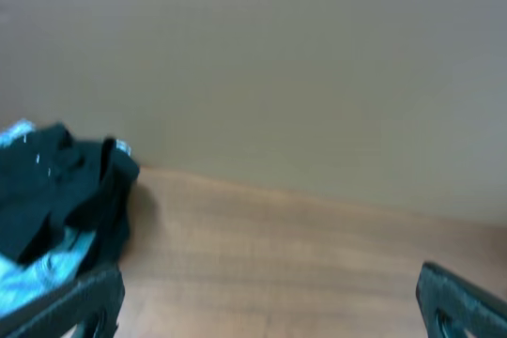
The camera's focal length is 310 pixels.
With respect to the gripper, is the black fabric seen at (56, 181) located on the left or on the right?
Left.
How far ahead of your fingertips is the black fabric seen at (56, 181), counting only the way the gripper faces?
28.1 centimetres.
